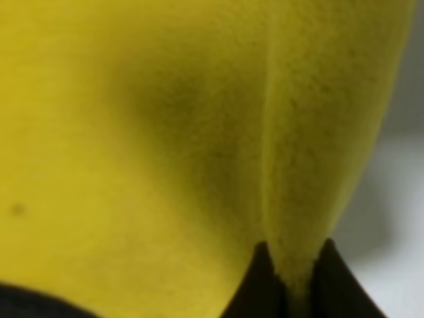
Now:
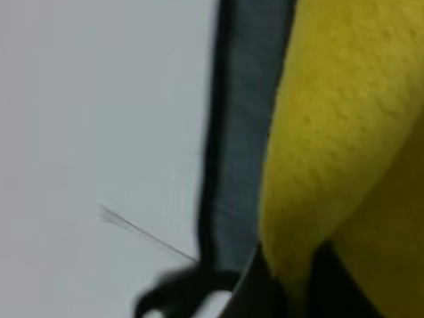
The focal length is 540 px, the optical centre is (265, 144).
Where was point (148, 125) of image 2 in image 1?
out of view
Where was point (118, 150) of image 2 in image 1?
out of view
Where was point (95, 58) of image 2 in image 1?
out of view
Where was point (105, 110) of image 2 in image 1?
out of view
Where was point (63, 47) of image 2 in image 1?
out of view
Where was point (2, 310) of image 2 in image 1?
out of view
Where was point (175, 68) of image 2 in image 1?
out of view
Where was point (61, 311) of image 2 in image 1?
out of view
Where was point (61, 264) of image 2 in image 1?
out of view
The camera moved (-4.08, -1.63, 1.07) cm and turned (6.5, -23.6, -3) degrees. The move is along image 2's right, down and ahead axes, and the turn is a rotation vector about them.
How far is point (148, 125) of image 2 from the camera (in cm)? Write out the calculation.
Same point in image 1: out of view, so can't triangulate
Depth ≈ 22.9 cm
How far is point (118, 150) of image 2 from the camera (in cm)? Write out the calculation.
Same point in image 1: out of view, so can't triangulate
Depth ≈ 23.9 cm
